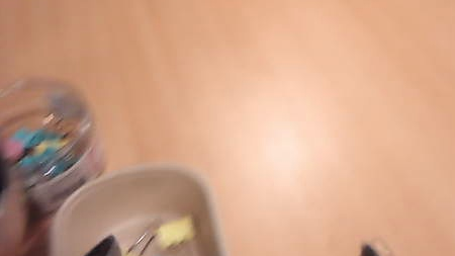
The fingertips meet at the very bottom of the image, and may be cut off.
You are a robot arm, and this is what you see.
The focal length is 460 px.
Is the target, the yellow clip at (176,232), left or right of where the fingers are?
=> left
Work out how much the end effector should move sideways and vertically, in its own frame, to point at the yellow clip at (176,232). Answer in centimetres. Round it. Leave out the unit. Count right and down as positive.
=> [-8, 21]
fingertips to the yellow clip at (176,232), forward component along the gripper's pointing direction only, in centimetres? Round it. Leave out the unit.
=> 18
